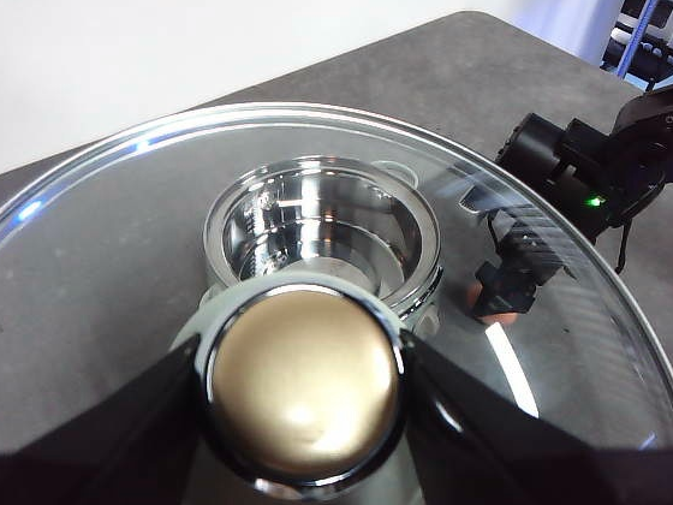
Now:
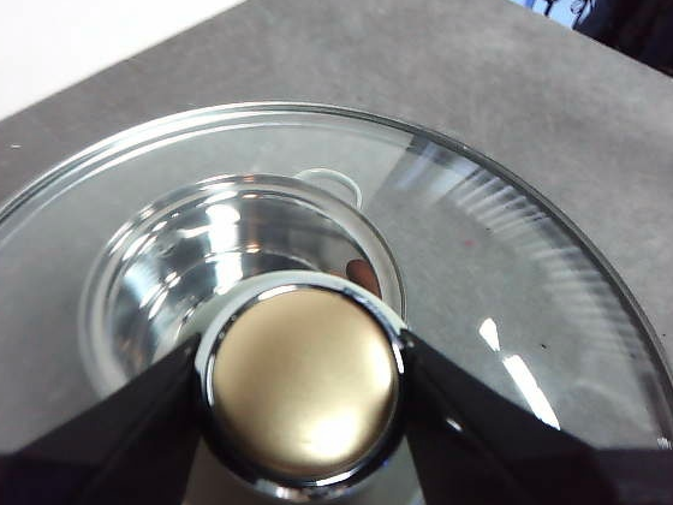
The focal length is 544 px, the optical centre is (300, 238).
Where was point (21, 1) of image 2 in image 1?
[187, 31]
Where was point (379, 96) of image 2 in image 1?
[455, 128]
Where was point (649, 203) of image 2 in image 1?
out of view
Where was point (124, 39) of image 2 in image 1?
[255, 69]
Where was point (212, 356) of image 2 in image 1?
moved
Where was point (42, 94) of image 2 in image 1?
[188, 103]
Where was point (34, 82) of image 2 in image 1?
[184, 93]
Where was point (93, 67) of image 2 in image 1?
[228, 88]
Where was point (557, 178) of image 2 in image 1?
hidden
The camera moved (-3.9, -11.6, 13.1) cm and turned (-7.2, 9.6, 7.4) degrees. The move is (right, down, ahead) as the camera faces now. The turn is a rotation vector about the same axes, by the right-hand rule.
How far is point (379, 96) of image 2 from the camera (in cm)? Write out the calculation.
Match in image 1: (455, 128)
Lens distortion: small
Corrected for the turn = (455, 128) rotated by (7.2, -9.6, -7.4) degrees = (344, 46)
Parallax in y = 46 − 96 = -50 px
Pixels from centre = 46 − 238 = -192 px
Depth = (focal length × move down − pixels from centre × move ahead) ÷ parallax = (544 × (-11.6) − (-192) × 13.1) ÷ (-50) = (-6310.4 − (-2515.2)) ÷ (-50) = -3795.2 ÷ (-50) = 75.9 cm
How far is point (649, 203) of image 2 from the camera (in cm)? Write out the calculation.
Match in image 1: out of view, so can't triangulate
Depth ≈ 64.7 cm
